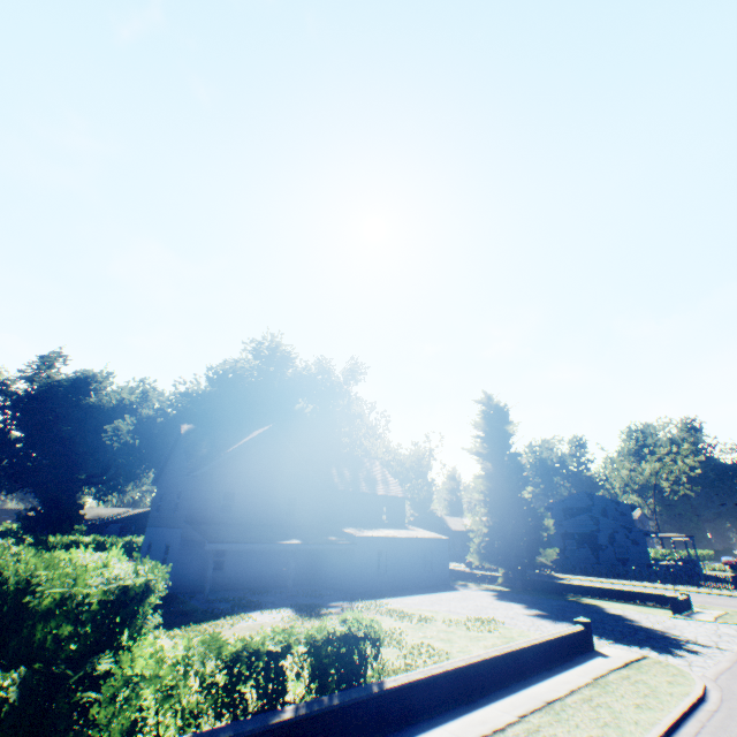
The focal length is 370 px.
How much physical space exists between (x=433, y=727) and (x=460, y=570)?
29.0 metres

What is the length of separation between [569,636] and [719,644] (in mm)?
7515

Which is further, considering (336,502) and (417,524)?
(417,524)

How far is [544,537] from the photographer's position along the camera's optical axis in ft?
92.4

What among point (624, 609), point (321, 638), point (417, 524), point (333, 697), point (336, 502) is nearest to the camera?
point (333, 697)

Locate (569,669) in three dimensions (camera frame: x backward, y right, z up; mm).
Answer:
(-11133, 6071, -9098)

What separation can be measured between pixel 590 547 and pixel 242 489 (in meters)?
41.2

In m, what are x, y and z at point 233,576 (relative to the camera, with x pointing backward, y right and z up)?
(-24.56, -9.02, -13.85)

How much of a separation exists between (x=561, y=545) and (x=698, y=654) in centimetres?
3576

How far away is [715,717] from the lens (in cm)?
862

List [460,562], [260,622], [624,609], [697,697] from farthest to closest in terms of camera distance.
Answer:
[460,562], [624,609], [260,622], [697,697]

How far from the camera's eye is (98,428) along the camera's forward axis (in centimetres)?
5284

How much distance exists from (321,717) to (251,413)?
39240 millimetres

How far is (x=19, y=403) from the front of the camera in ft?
185

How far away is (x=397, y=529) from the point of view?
31500 mm

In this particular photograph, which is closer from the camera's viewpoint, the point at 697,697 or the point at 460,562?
the point at 697,697

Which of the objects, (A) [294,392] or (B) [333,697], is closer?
(B) [333,697]

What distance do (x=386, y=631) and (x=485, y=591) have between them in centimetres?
1529

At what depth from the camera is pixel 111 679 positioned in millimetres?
5566

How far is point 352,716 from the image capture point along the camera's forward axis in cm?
705

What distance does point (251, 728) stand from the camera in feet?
19.4

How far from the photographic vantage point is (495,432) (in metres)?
33.0

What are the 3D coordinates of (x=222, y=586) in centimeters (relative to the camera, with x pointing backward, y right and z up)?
(-2398, -948, -1420)
